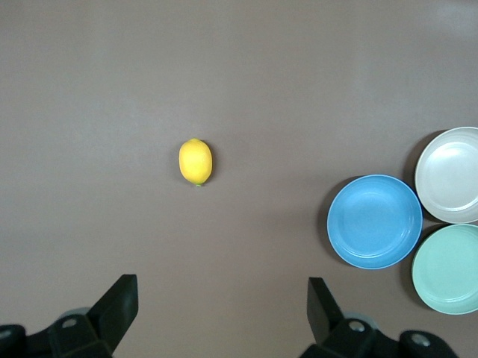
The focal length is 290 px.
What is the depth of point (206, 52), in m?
0.57
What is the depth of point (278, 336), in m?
0.62
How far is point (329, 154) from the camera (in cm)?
59.5
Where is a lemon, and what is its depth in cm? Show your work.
Location: (195, 152)
Opposite edges: (195, 138), (195, 183)
Apparent span = 183 − 138 = 45 px
Real span ≈ 8.7 cm
Depth = focal length × real span ÷ apparent span = 290 × 8.7 ÷ 45 = 56.1 cm
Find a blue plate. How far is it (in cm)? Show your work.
Location: (376, 219)
Opposite edges: (327, 221), (422, 221)
Apparent span = 422 − 327 = 95 px
Real span ≈ 19.2 cm
Depth = focal length × real span ÷ apparent span = 290 × 19.2 ÷ 95 = 58.6 cm
